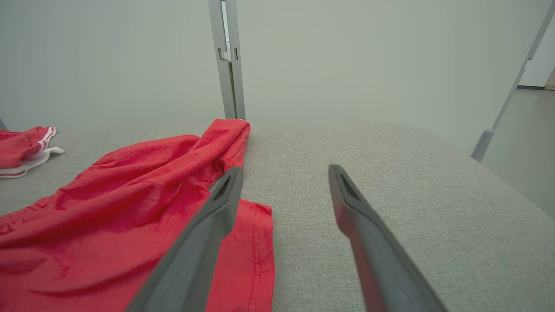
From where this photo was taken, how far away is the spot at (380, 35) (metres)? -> about 0.665 metres
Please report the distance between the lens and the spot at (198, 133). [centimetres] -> about 42.5 centimetres
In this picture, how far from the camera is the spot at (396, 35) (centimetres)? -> about 66.3 centimetres
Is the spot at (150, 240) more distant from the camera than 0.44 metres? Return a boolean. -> false
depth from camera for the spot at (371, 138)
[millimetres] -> about 426 millimetres
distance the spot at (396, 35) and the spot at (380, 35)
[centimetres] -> about 5.1 centimetres
